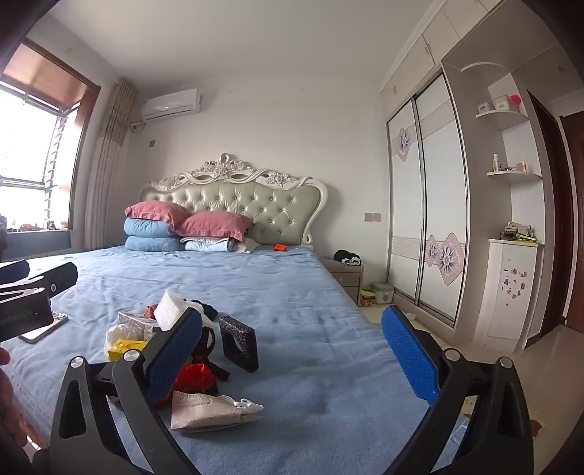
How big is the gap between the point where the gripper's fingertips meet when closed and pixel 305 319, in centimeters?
38.8

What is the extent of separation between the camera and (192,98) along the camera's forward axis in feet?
6.714

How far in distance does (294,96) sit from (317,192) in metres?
1.229

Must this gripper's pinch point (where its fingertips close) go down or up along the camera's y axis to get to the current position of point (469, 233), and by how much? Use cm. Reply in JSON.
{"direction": "up", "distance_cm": 11.5}

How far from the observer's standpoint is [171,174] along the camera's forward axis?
2.237m

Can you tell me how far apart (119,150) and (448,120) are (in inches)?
131.54

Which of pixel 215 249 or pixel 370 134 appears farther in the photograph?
pixel 370 134

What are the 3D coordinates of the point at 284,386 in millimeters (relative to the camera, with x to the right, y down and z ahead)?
(-8, 179, 246)

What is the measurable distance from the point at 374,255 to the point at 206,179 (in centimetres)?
199.0

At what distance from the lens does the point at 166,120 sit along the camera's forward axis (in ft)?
7.233

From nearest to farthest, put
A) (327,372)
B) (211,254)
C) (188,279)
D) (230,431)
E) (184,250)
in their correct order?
(230,431) → (327,372) → (188,279) → (211,254) → (184,250)

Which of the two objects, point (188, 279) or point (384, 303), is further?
point (384, 303)

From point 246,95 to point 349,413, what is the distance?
287.3cm

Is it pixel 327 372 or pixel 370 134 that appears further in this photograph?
pixel 370 134

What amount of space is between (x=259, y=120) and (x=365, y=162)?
4.178ft

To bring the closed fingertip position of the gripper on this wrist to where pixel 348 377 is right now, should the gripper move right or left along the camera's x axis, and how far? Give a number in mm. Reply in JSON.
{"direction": "right", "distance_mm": 79}

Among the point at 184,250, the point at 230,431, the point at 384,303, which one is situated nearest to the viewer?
the point at 230,431

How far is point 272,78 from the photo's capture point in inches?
86.05

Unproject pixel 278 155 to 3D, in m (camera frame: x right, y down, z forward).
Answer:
(-0.131, -0.959, 2.255)

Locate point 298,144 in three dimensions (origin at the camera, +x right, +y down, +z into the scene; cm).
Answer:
(7.6, -109.3, 224.8)

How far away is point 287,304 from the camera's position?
1.939 ft

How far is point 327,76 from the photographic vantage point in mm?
2189

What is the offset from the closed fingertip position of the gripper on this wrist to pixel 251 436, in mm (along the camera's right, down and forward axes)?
(-39, 145, 25)

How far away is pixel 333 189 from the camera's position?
90.08 inches

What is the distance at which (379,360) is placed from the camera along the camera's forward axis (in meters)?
0.307

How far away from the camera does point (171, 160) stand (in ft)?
7.321

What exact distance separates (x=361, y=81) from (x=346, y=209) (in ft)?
5.676
